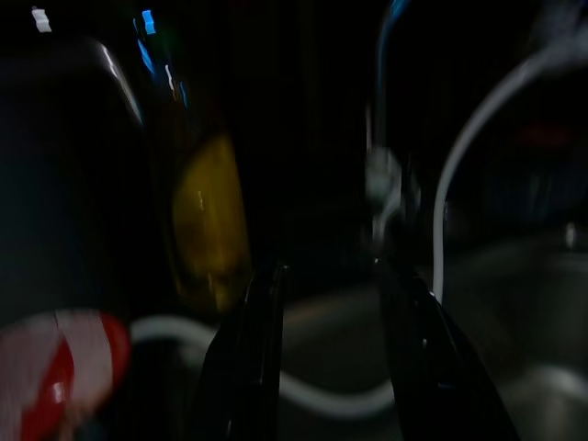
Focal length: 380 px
| the point at [253, 280] observed depth | 0.09 metres |
| the point at [221, 188] depth value | 0.37 metres |
| the point at [363, 260] depth (from camera) | 0.46 metres |
| closest between the point at [526, 389] and the point at [299, 302] | the point at [299, 302] |
| the point at [387, 158] distance to camera | 0.42 metres |
